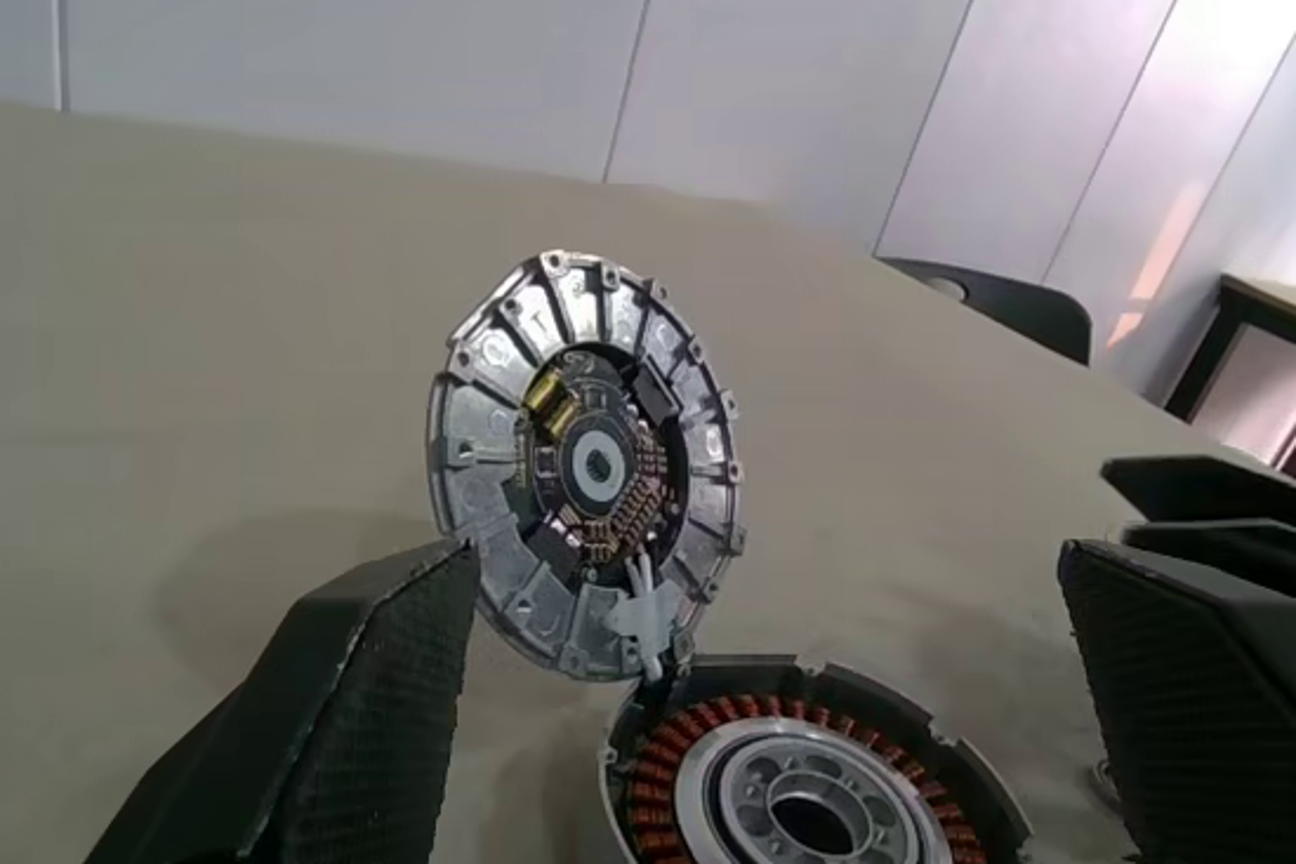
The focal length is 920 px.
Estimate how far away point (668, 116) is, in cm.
78.3
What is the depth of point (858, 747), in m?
0.21
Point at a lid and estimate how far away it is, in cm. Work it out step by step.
Position in the image: (580, 443)
Endpoints: (576, 252), (592, 680)
Size in the image = sqrt((592 - 576)^2 + (680 - 252)^2) = 428 px
True size: about 9.2 cm
Depth = focal length * true size / size in the image = 920 * 9.2 / 428 = 19.8 cm
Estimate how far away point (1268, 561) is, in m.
0.21
